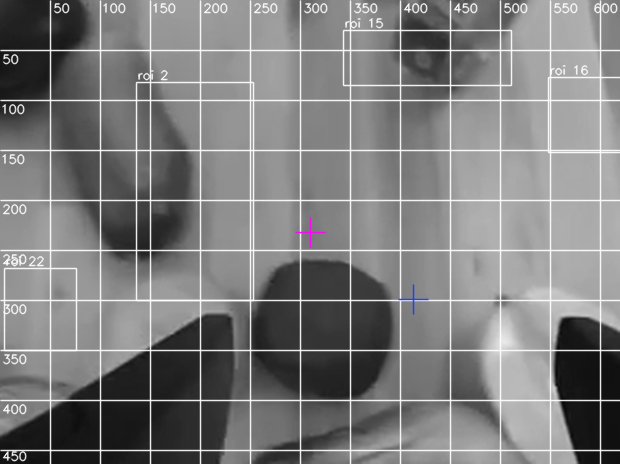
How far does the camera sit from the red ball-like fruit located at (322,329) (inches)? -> 11.5
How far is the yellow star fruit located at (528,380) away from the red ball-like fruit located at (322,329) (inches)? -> 3.5
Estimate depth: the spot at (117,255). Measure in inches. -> 13.5
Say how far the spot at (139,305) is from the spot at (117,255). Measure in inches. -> 2.1
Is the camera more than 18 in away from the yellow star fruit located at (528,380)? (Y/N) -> N.
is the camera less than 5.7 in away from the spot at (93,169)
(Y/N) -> N.
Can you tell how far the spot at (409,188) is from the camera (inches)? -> 14.6
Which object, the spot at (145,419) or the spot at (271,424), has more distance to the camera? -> spot at (271,424)
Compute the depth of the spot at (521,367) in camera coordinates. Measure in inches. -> 11.5
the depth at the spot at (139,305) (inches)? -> 11.7
